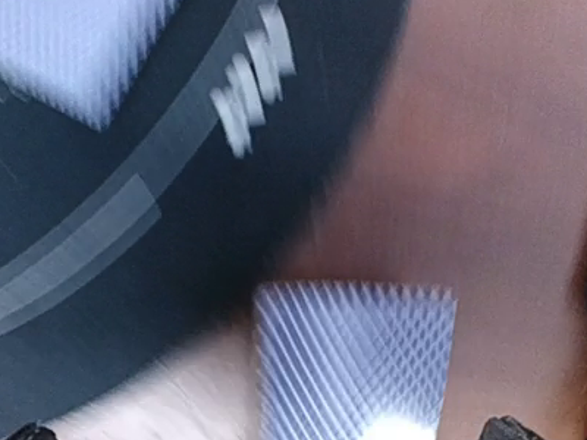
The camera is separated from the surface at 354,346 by 182mm.
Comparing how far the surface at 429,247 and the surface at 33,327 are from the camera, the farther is the surface at 429,247.
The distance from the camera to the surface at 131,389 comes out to 167mm.
